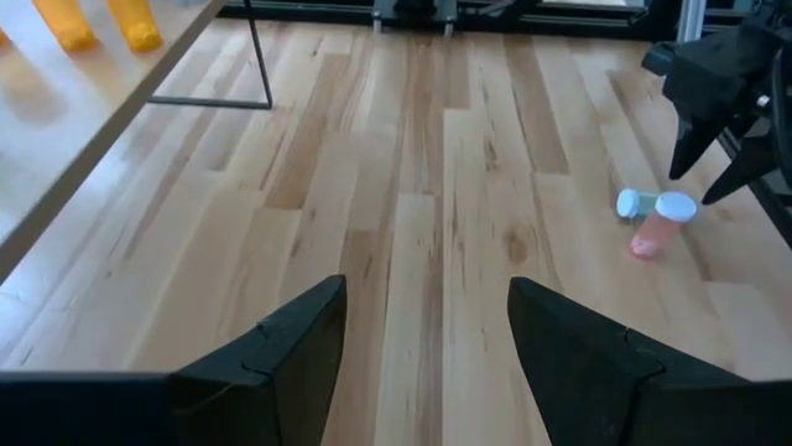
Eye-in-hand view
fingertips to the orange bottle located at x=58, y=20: 23.0 cm to the left / 9.3 cm up / 18.8 cm forward.
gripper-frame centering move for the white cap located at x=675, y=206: 20.4 cm to the right / 3.5 cm down.
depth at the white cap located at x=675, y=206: 30.8 cm.
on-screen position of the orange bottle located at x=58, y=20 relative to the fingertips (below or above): Above.
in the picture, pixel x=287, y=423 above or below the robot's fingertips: Below.
